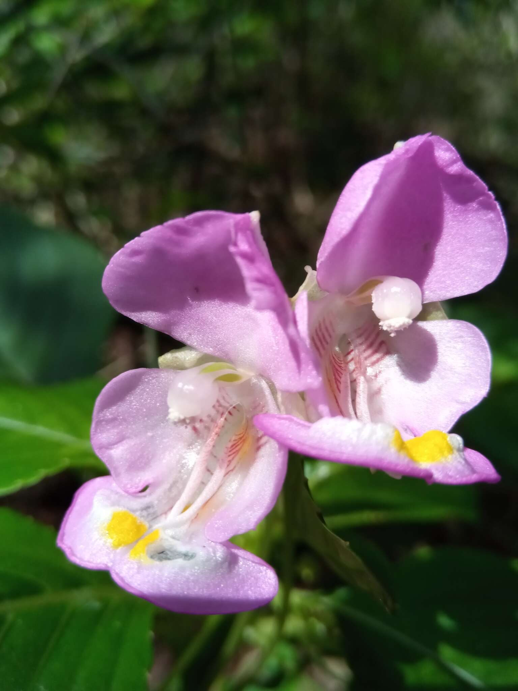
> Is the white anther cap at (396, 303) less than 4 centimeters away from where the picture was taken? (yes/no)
no
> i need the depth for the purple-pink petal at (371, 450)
5.8 centimeters
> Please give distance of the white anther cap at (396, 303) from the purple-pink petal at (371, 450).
1.4 centimeters
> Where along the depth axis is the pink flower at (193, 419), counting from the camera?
7.1 centimeters
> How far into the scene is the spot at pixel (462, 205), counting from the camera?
6.8 centimeters
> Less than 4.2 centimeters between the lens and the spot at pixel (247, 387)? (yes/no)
no
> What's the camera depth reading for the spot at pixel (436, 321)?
7.1 centimeters
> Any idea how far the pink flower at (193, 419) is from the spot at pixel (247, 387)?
0.5 centimeters
